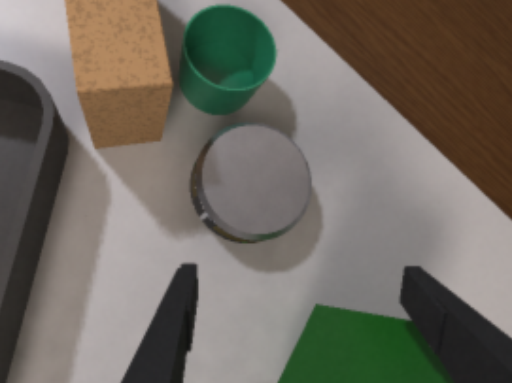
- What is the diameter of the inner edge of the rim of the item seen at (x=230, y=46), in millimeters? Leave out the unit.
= 64
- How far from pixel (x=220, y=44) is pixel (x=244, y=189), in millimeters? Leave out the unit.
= 131
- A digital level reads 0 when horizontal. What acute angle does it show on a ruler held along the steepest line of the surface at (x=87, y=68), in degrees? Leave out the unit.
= 0
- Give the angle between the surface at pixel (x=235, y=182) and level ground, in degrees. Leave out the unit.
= 0
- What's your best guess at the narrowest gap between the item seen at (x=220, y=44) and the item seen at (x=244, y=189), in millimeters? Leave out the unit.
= 17
